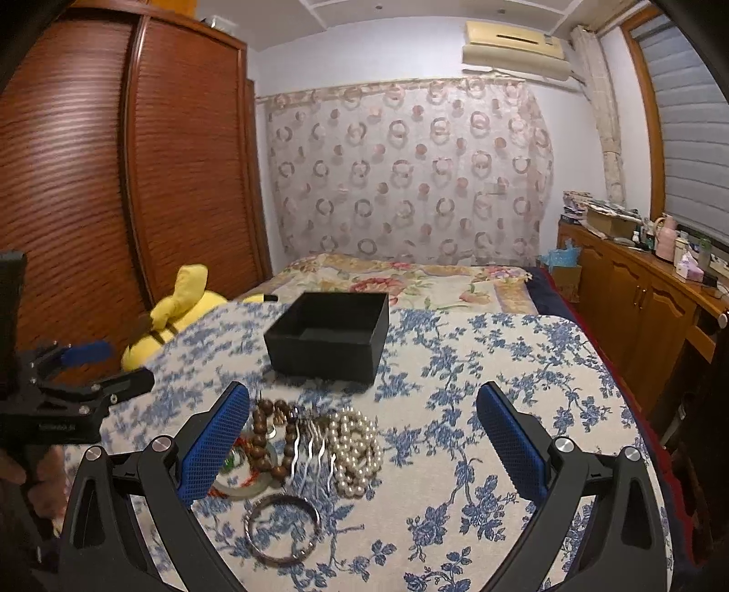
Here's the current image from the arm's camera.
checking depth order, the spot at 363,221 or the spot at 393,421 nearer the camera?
spot at 393,421
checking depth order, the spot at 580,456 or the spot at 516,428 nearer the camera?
spot at 580,456
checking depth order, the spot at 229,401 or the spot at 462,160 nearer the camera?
spot at 229,401
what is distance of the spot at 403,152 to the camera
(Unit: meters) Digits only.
1.90
